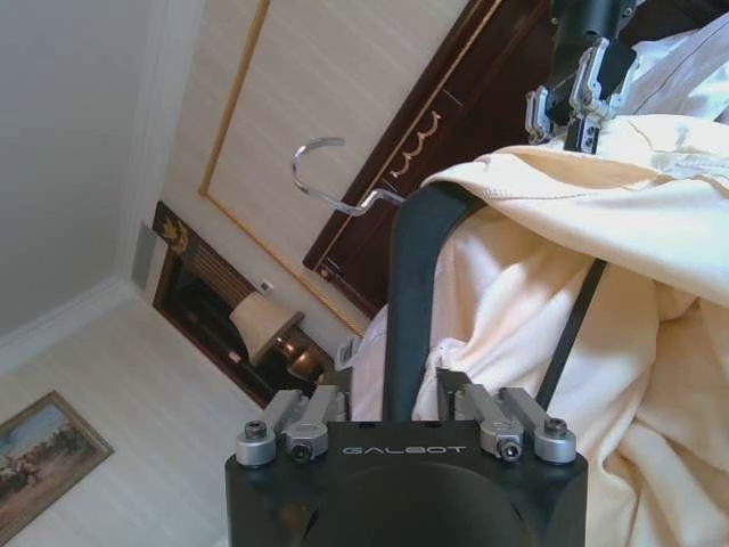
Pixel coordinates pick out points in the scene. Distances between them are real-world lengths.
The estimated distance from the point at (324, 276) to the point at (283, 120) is 84.5cm.
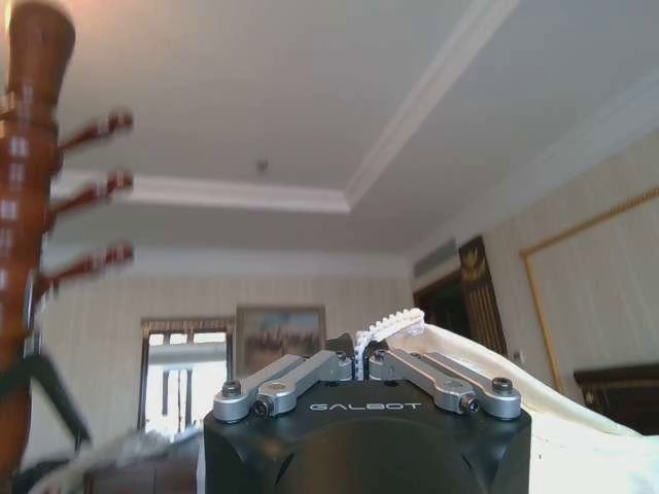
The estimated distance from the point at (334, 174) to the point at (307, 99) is 80.2cm.
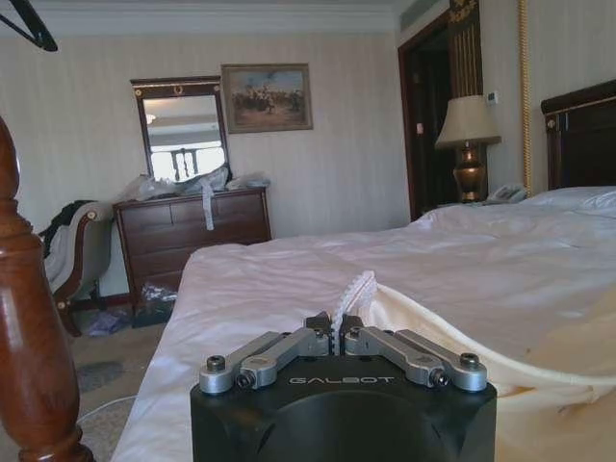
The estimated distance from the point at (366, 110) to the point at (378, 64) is 48.2cm.
